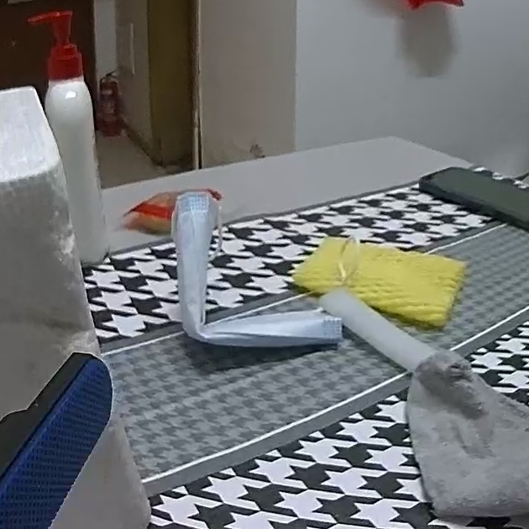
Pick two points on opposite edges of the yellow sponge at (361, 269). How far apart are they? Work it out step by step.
Physical size ~ 11.0 cm
Endpoints: (310, 255), (456, 297)
Size in pixels = sqrt((456 - 310)**2 + (297 - 255)**2) = 152 px
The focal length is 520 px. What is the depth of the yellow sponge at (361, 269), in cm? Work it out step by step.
Depth = focal length * physical size / size in pixels = 520 * 11.0 / 152 = 37.6 cm
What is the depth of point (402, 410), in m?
0.258
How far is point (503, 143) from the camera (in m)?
2.099
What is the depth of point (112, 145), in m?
3.305
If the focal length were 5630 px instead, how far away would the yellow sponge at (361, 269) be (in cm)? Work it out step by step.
Depth = focal length * physical size / size in pixels = 5630 * 11.0 / 152 = 407.4 cm
